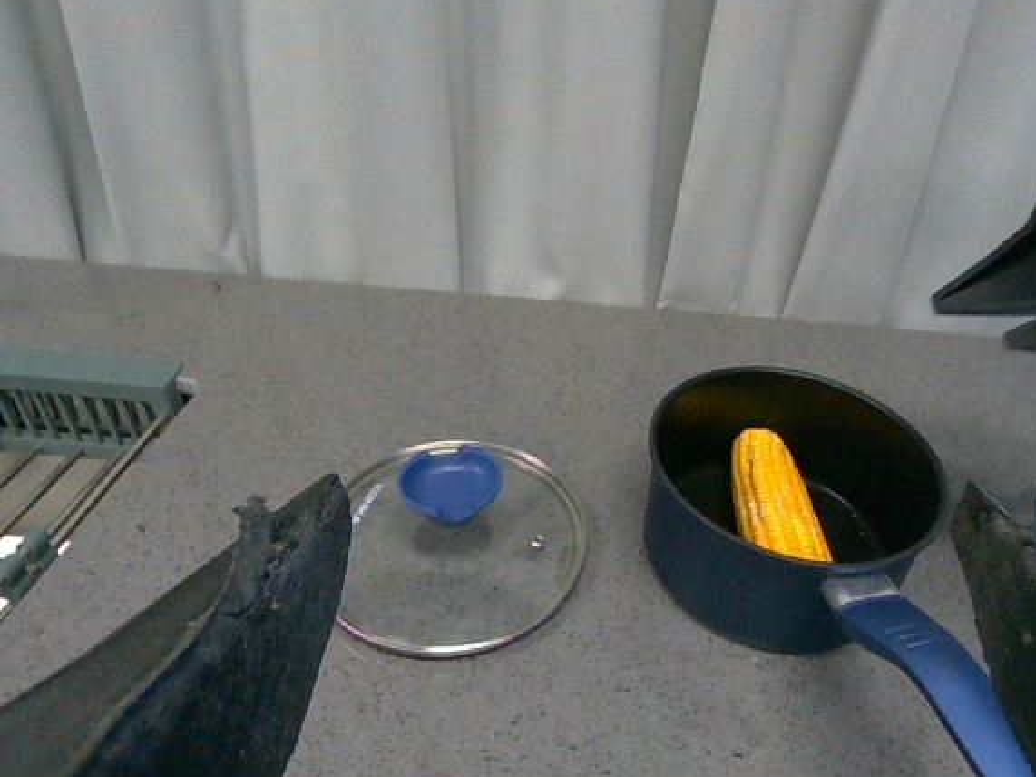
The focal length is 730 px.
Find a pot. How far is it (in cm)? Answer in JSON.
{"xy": [877, 483], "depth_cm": 46.9}
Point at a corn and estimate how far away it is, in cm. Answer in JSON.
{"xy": [772, 501], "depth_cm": 42.4}
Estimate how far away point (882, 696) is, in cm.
38.8
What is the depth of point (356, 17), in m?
0.589
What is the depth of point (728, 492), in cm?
50.0
